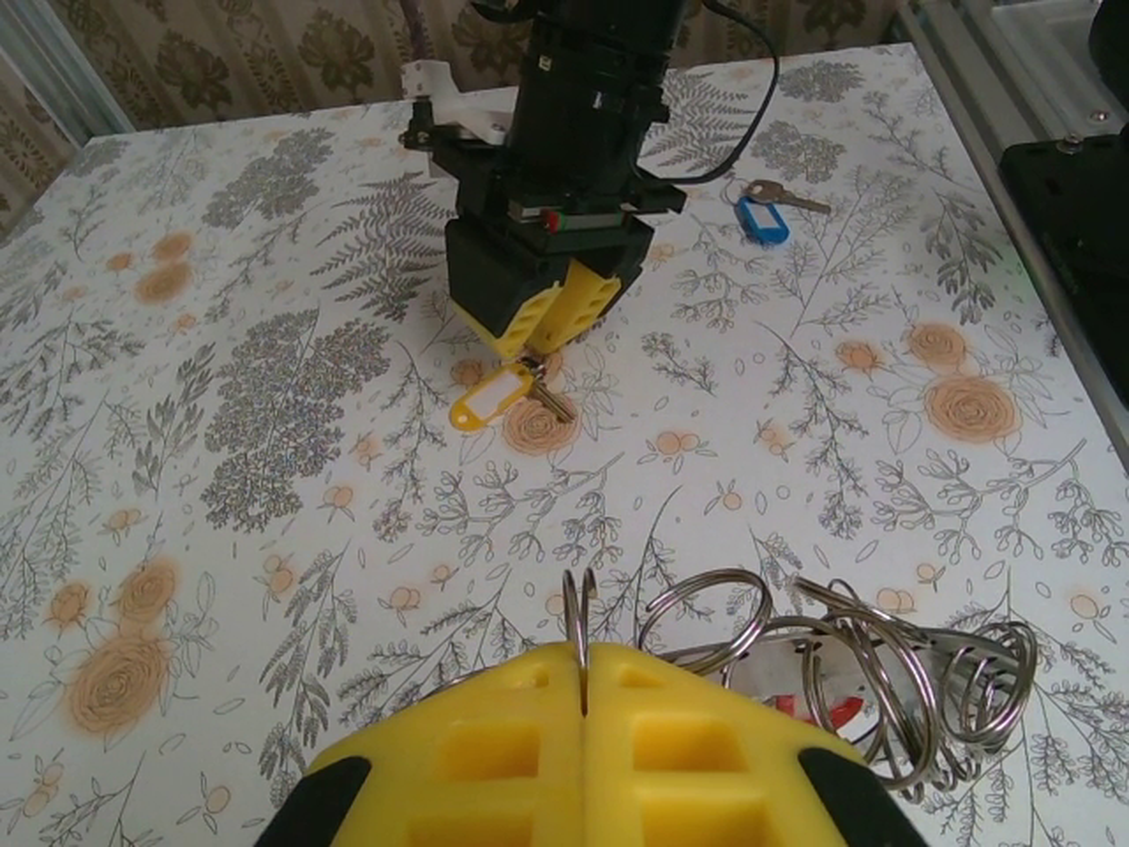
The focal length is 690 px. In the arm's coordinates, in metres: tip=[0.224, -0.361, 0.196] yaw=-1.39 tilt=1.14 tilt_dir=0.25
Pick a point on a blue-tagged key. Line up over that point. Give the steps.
Blue-tagged key: at (762, 216)
Where the gripper would land: below the picture
Error right in the picture ≈ 0.090 m
Error up in the picture ≈ 0.327 m
Picture right, in the arm's axes = (cos(yaw), sin(yaw)) = (cos(-1.39), sin(-1.39)) = (0.180, -0.984)
Picture up, in the arm's axes = (-sin(yaw), cos(yaw)) = (0.984, 0.180)
Move = error right · picture right + error up · picture up = 0.090 · (0.180, -0.984) + 0.327 · (0.984, 0.180) = (0.338, -0.030) m
New position = tip + move = (0.224, -0.361) + (0.338, -0.030) = (0.562, -0.391) m
Distance to move = √(0.338² + (-0.030)²) = 0.339 m
Lined up already (within 0.02 m)? 0.339 ≥ 0.02, so no
